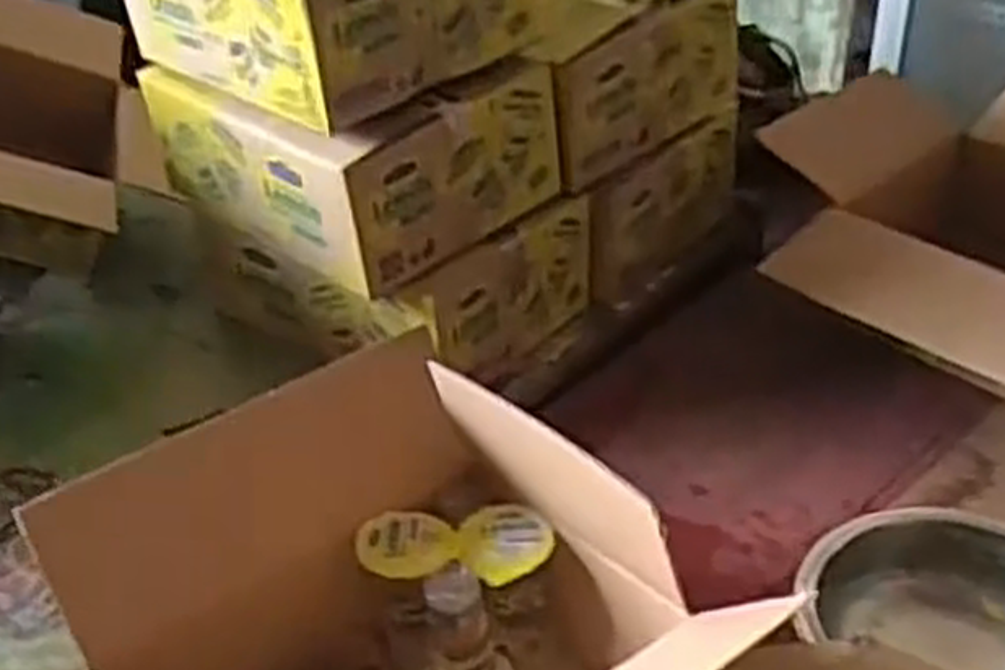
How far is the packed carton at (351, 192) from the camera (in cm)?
116.4
